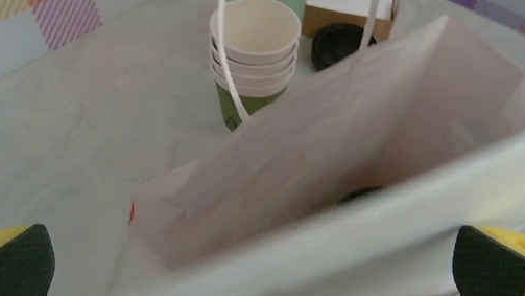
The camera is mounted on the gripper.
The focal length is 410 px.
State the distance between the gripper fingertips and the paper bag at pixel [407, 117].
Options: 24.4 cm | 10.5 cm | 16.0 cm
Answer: 24.4 cm
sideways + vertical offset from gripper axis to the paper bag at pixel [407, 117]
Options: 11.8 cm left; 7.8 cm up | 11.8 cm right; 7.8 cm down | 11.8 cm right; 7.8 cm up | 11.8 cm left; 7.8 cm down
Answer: 11.8 cm right; 7.8 cm down
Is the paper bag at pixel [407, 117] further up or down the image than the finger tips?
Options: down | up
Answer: up
